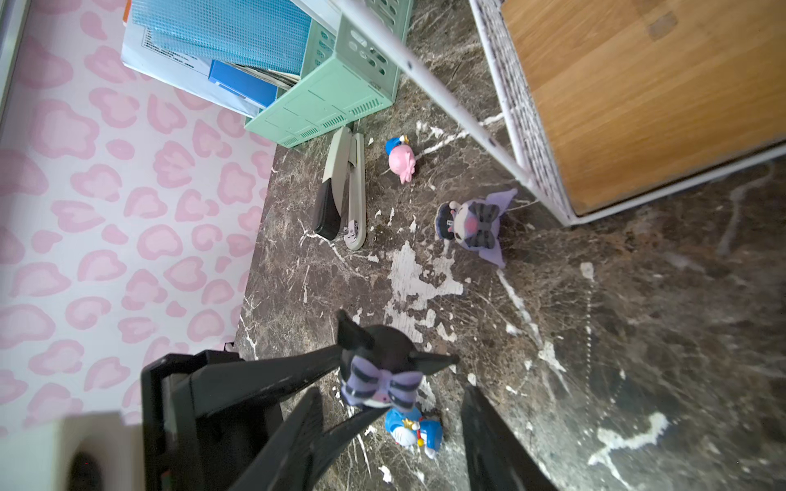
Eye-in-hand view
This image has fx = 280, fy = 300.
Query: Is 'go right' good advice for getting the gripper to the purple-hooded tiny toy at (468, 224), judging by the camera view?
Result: Yes
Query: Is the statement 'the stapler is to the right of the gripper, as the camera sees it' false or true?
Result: False
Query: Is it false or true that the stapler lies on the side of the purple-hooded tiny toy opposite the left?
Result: False
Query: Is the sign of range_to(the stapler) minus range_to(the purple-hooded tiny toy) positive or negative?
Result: Positive
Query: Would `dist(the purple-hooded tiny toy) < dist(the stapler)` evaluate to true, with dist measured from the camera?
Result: Yes
